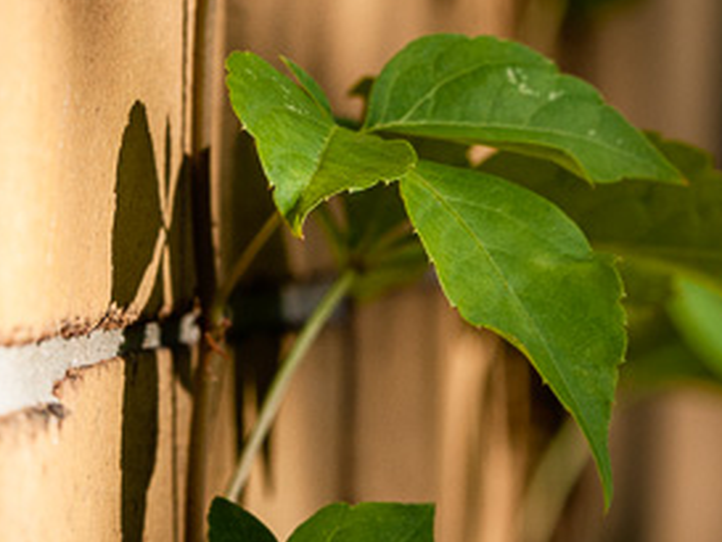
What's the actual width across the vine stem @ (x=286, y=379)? 0.002 m
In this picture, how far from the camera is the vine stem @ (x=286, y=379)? 0.418 m
